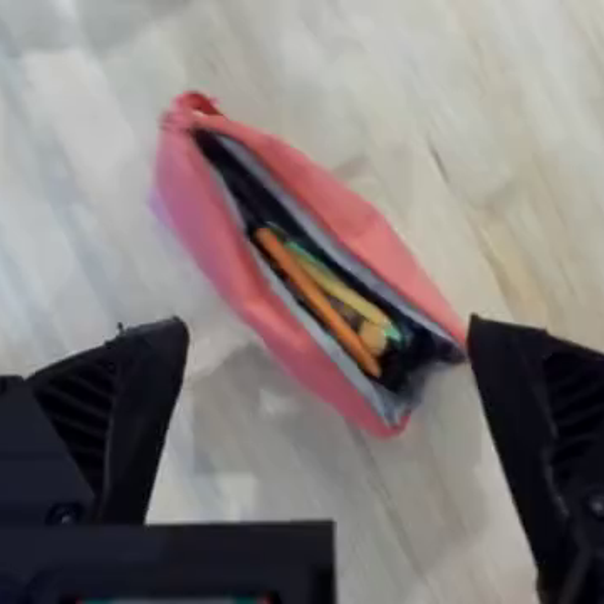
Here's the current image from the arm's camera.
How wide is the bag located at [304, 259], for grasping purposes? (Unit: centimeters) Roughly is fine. Close to 10 centimeters.
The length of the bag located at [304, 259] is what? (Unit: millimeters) I'd put the bag located at [304, 259] at 216 millimeters.
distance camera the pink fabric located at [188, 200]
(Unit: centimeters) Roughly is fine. I'd estimate 34 centimeters.
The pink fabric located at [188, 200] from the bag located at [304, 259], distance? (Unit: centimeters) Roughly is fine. The distance is about 8 centimeters.
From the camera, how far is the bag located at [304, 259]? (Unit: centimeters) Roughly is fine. Roughly 38 centimeters from the viewpoint.
